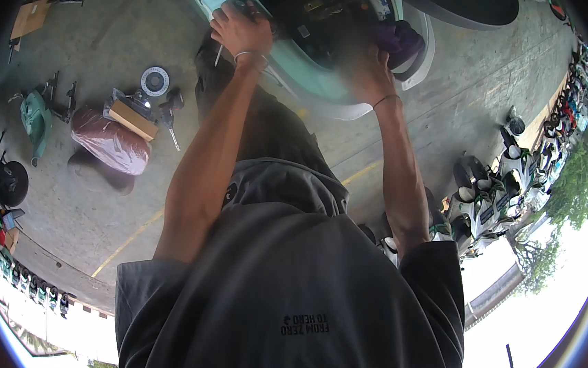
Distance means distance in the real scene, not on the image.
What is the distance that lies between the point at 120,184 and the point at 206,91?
4.399 ft

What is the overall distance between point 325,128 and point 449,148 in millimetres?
1779

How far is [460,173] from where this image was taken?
2.240m

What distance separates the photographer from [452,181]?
2.495 meters

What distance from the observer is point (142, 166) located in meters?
1.109

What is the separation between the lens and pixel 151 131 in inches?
40.05

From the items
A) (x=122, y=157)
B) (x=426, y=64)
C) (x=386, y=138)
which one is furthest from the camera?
(x=122, y=157)

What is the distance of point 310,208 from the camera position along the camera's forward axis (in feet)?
1.361

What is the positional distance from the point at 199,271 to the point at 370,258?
20.4 centimetres

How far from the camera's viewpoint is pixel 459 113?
1683 mm

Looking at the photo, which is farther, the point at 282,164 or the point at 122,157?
the point at 122,157

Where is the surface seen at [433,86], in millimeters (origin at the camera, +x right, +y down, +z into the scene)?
(1158, -800, 1342)

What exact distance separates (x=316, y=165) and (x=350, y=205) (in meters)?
1.685

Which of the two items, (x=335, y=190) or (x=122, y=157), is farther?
(x=122, y=157)

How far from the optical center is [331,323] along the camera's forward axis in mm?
172

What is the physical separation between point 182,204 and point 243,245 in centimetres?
8.7

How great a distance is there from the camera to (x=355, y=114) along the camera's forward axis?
41.0cm

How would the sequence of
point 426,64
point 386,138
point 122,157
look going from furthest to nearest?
point 122,157 > point 426,64 > point 386,138

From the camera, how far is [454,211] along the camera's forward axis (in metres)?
2.296

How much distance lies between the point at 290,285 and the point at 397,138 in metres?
0.256

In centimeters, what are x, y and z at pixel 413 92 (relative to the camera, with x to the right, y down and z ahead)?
(91.8, -69.9, 133.3)

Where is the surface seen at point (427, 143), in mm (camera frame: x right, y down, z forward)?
(1399, -420, 1869)
